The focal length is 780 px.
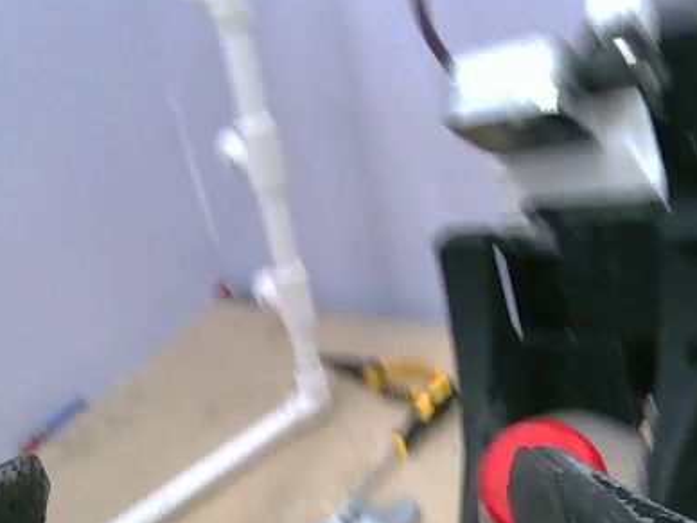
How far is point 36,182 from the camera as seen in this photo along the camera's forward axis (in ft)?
2.968

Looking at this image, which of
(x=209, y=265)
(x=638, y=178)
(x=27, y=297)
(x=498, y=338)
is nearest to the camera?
(x=638, y=178)

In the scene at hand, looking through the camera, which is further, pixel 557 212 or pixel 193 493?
pixel 193 493

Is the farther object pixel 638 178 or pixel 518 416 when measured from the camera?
pixel 518 416

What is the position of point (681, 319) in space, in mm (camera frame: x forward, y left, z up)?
(245, -105, -18)

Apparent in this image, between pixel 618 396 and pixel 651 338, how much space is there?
0.95 inches

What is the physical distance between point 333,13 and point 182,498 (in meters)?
0.555

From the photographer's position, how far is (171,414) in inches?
35.33

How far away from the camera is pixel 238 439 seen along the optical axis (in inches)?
31.15

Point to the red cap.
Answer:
[518,444]

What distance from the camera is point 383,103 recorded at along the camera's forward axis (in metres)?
0.927

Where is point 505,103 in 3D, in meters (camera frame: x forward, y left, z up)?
(0.251, -0.049, 0.049)

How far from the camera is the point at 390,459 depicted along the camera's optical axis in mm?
759

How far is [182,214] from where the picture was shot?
111.5cm

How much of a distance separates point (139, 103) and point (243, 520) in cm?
58.0

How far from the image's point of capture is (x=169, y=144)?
1.086 m

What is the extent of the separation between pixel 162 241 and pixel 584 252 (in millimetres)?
874

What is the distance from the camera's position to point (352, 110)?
3.118ft
